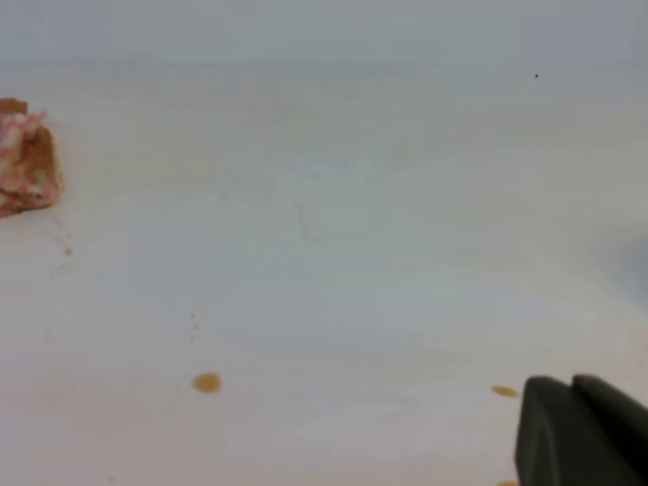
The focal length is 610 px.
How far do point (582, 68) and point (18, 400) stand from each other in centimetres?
54.7

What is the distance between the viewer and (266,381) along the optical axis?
0.295 m

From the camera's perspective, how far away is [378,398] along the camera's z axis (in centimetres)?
29.1

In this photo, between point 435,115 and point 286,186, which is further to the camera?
point 435,115

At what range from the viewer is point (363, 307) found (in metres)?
0.334

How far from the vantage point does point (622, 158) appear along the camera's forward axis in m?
0.465

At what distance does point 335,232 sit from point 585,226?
0.163 metres

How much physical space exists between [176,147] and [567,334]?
0.283m

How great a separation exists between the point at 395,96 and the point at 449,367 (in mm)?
286

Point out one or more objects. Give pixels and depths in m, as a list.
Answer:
- table [354,254]: 0.366 m
- rag [25,152]: 0.401 m

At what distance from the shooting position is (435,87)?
535 millimetres

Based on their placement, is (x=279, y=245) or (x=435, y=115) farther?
(x=435, y=115)

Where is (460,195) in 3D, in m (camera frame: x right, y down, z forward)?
(0.100, -0.044, 0.418)

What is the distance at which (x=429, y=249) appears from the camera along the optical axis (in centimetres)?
37.4

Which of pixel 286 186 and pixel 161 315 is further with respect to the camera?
pixel 286 186

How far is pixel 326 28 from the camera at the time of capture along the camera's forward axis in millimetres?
547

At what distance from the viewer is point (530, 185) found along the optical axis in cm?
43.2

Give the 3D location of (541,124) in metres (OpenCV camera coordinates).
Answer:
(0.183, -0.110, 0.498)
